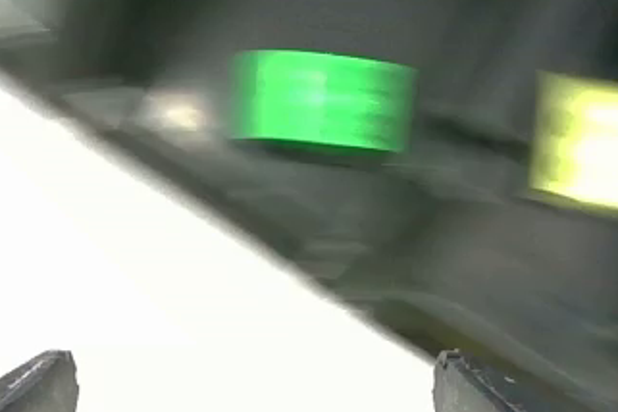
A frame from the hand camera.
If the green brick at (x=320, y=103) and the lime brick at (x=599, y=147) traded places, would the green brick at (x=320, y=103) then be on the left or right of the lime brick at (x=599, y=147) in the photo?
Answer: Right
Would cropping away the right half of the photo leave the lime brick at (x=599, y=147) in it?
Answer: No
